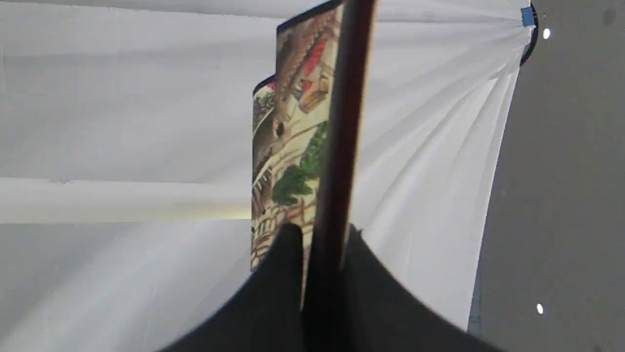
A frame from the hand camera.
With the spot at pixel (61, 86) as zero, what's the depth of the spot at pixel (555, 29) in feet? Number only.
0.8

With the spot at pixel (249, 44) as zero, what's the depth of the spot at pixel (573, 121) in feet? Number only.
0.9

With the spot at pixel (447, 76) as zero, what's the depth of the spot at pixel (558, 244) in feet? Number only.
0.9

Distance from camera to the spot at pixel (100, 43): does it exceed 2 feet?
yes

